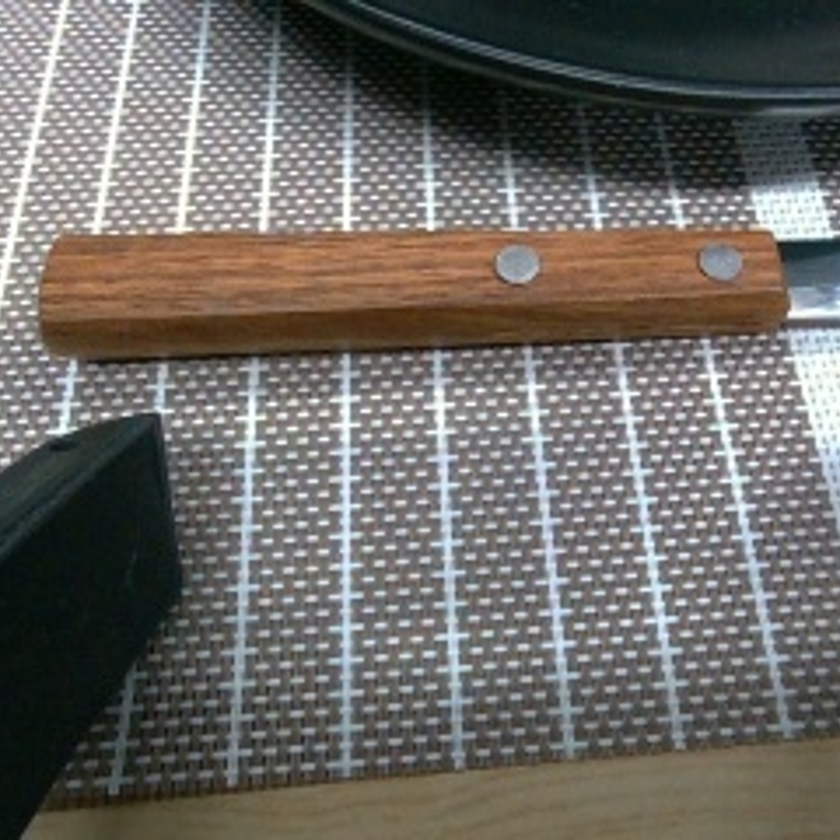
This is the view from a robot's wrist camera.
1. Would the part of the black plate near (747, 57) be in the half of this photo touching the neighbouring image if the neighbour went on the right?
yes
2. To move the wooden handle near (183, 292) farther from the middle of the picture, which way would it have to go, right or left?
left
